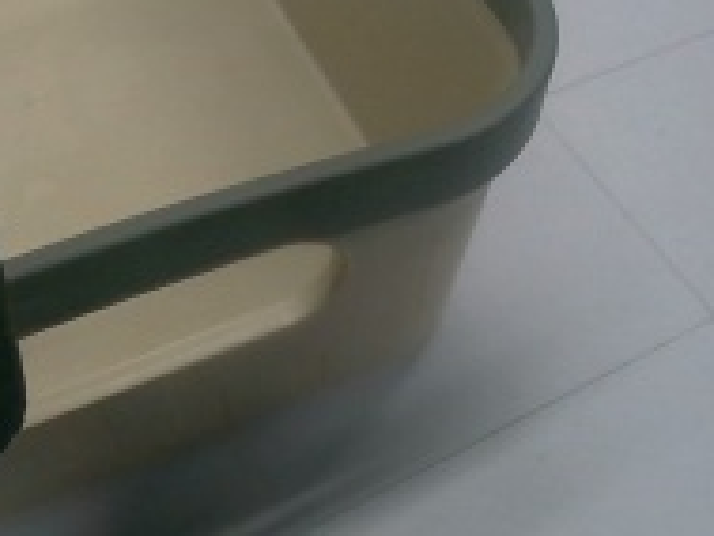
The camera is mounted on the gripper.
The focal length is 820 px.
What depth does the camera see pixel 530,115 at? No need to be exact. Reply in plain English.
Close to 15 centimeters.
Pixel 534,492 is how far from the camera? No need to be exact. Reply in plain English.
About 19 centimeters from the camera.
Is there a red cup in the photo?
No, there is no red cup in view.
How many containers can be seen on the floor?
There is one container.
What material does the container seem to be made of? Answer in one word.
Plastic
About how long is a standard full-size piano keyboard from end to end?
About 1.2 metres
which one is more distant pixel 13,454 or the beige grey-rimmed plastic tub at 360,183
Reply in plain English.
My answer is pixel 13,454.
